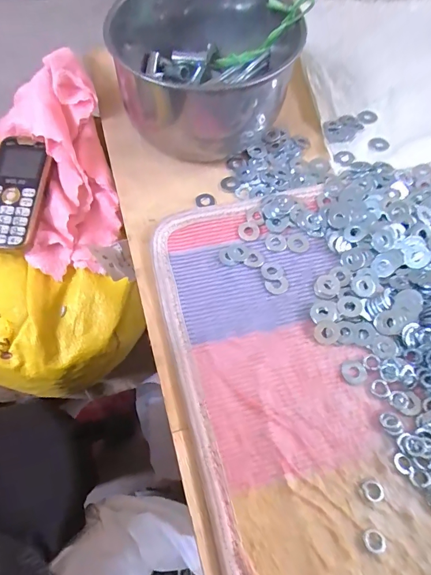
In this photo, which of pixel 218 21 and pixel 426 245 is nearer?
pixel 426 245

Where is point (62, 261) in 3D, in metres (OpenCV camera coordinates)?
(-0.159, -0.027, 0.398)

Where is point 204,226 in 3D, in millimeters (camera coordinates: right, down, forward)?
(-10, -53, 346)

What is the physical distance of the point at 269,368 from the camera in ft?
0.954

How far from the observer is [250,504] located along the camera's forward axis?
24.3 cm

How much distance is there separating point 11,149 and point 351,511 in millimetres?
442

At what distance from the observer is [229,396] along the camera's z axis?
278 millimetres

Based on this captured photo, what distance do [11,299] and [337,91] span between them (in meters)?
0.424

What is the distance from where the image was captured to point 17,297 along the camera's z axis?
38.4 centimetres

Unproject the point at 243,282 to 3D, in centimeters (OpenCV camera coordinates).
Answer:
(2.2, -0.3, 32.3)

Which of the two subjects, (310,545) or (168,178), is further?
(168,178)

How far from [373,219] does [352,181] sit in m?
0.050

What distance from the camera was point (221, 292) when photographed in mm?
317

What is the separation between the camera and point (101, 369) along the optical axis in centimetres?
43.1

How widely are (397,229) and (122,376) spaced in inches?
15.88

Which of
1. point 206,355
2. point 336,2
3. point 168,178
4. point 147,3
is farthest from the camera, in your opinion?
point 336,2

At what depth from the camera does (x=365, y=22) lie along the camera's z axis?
50.7 centimetres

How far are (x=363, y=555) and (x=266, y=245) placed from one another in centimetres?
23.2

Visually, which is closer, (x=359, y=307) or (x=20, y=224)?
(x=359, y=307)

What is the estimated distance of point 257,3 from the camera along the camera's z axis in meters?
0.394

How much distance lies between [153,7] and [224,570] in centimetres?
51.1

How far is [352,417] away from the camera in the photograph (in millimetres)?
276

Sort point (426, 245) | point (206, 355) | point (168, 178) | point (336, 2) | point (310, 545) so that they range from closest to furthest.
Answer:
point (310, 545), point (206, 355), point (426, 245), point (168, 178), point (336, 2)
